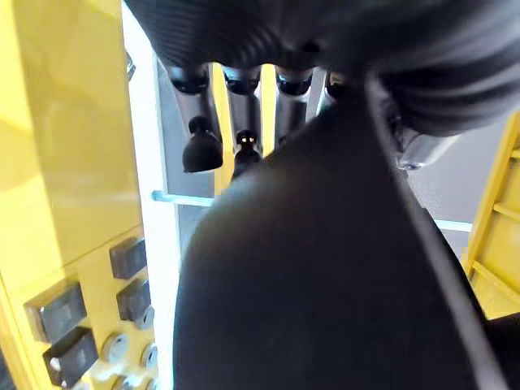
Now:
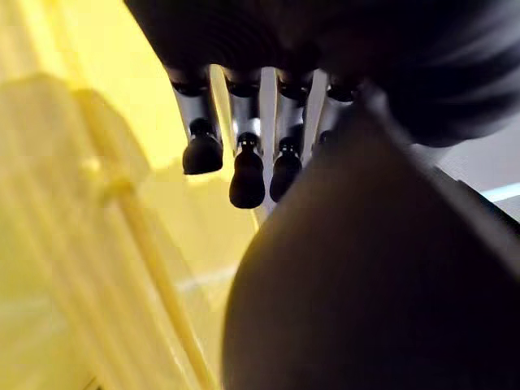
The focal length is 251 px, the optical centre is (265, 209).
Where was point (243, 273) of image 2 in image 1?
on the gripper
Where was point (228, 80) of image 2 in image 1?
on the gripper
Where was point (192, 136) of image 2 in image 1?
on the gripper
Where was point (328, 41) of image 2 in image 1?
on the gripper
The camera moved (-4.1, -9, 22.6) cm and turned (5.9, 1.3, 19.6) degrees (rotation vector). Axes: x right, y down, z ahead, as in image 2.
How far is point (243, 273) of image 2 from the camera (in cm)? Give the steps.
Match in image 1: it moves with the camera, so can't triangulate
Estimated depth ≈ 8.4 cm
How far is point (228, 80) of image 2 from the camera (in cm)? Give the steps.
Match in image 1: it moves with the camera, so can't triangulate
Estimated depth ≈ 8.9 cm
